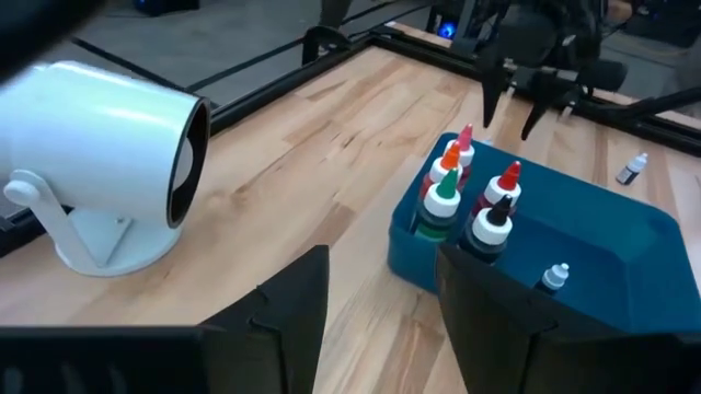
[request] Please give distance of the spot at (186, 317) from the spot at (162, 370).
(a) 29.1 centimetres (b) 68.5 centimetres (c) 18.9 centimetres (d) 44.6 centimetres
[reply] (a) 29.1 centimetres
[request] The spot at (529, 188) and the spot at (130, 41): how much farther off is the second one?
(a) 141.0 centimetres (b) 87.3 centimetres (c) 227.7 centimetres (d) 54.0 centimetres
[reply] (c) 227.7 centimetres
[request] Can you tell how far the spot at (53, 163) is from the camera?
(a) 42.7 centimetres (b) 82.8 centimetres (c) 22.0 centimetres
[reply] (c) 22.0 centimetres
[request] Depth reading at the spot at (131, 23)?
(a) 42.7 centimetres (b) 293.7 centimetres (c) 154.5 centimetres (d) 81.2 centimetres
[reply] (b) 293.7 centimetres
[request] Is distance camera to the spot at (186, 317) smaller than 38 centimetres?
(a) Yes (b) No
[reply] (a) Yes
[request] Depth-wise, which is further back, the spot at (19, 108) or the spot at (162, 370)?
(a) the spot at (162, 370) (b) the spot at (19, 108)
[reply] (b) the spot at (19, 108)
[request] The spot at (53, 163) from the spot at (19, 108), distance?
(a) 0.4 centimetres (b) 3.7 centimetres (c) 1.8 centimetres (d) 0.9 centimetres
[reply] (b) 3.7 centimetres
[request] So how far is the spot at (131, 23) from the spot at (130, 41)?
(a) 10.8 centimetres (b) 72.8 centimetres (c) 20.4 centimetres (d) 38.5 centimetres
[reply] (d) 38.5 centimetres
